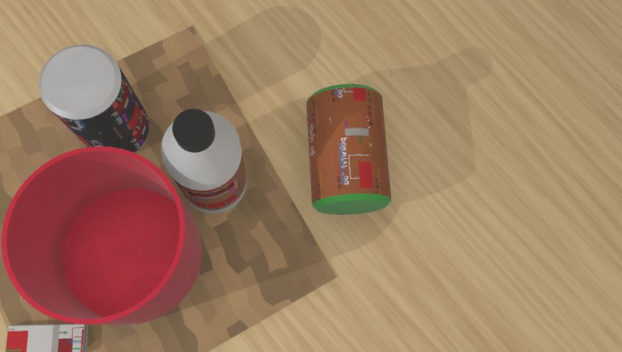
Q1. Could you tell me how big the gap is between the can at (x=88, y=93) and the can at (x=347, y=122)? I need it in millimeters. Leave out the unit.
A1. 156

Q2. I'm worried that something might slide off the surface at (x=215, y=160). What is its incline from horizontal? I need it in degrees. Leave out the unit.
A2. 59

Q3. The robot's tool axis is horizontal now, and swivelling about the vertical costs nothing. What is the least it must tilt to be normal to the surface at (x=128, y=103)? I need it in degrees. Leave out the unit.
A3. 0

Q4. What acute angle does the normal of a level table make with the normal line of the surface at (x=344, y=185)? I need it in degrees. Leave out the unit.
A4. 16

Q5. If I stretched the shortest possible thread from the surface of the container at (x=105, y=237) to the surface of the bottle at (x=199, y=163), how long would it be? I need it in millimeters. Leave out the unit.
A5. 5

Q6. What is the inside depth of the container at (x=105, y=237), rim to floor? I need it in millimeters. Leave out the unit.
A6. 118

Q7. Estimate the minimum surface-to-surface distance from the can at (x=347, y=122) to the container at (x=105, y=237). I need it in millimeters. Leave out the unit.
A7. 108

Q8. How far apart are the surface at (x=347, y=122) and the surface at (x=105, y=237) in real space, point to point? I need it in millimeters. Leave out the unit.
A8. 251

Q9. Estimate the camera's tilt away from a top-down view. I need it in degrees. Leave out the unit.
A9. 15

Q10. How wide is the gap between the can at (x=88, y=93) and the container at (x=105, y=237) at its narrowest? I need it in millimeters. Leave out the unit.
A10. 27

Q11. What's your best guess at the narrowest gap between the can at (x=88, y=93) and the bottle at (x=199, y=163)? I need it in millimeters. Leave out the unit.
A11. 48

